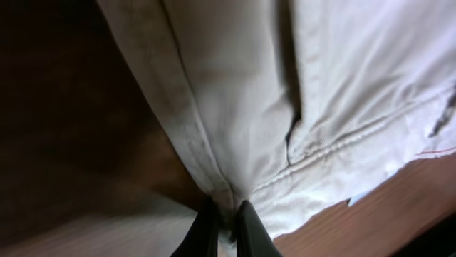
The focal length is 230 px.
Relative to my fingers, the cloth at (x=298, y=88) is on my right.
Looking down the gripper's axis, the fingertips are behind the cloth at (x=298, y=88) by 1.6 centimetres.
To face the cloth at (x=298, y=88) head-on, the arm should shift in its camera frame up.
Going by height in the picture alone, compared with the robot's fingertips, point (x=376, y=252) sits lower.
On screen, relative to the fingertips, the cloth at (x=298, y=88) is higher.
